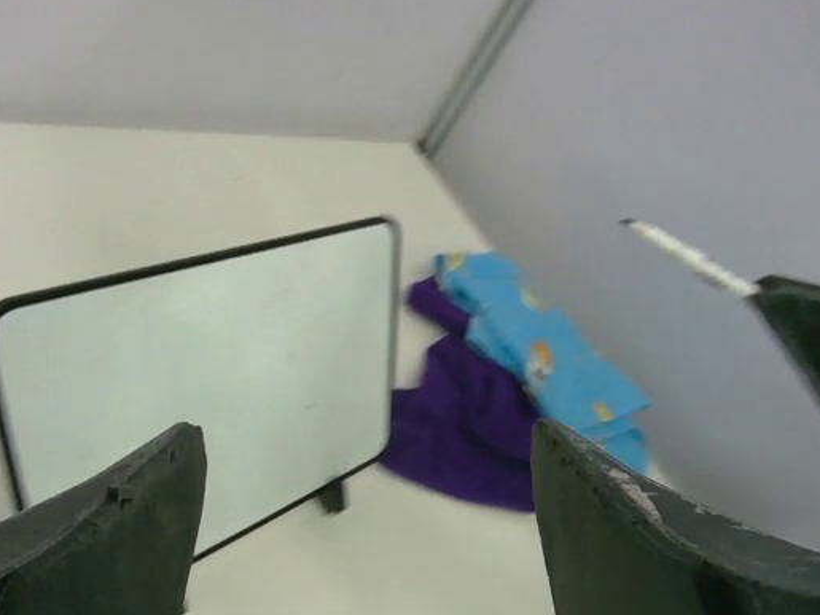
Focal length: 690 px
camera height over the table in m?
Approx. 0.476 metres.
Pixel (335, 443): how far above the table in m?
Approx. 0.059 metres.
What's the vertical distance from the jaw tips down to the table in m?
Approx. 0.364 metres.
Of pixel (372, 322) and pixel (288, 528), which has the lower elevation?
Pixel (288, 528).
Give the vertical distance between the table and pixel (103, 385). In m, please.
Approx. 0.148 metres.
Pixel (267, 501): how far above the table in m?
Approx. 0.040 metres.
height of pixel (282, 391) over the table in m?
Approx. 0.111 metres.
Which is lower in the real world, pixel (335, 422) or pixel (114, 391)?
Pixel (335, 422).
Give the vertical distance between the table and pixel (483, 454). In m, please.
Approx. 0.017 metres.
